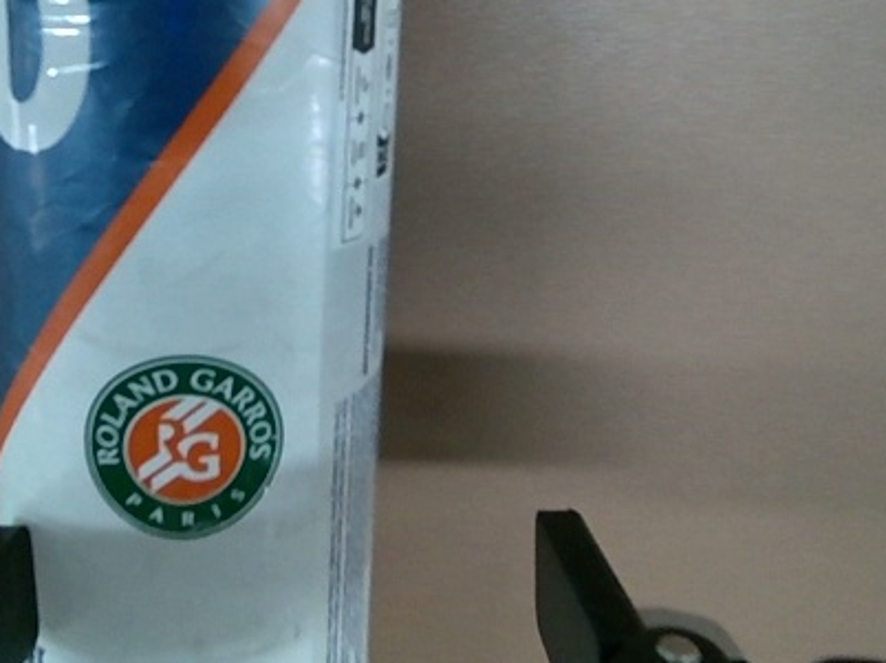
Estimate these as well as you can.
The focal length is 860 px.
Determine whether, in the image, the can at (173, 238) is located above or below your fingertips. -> above
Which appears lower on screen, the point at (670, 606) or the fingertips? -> the point at (670, 606)
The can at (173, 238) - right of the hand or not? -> no
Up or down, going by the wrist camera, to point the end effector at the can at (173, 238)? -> up
